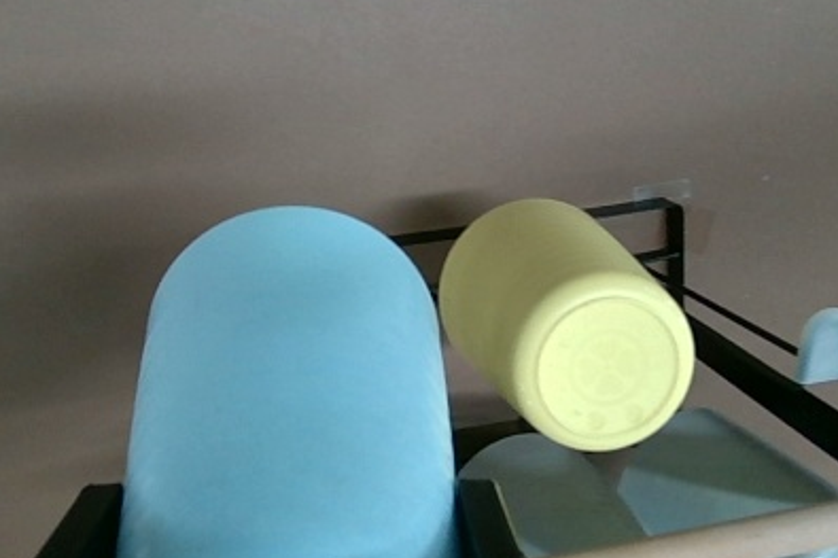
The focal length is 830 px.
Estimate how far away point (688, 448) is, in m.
0.34
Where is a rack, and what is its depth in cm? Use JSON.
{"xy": [758, 370], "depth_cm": 32.4}
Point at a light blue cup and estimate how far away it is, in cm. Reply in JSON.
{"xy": [285, 452], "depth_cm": 12.9}
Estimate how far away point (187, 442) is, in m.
0.14
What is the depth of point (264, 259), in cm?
17.1
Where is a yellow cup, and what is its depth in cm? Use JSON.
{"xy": [571, 325], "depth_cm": 25.1}
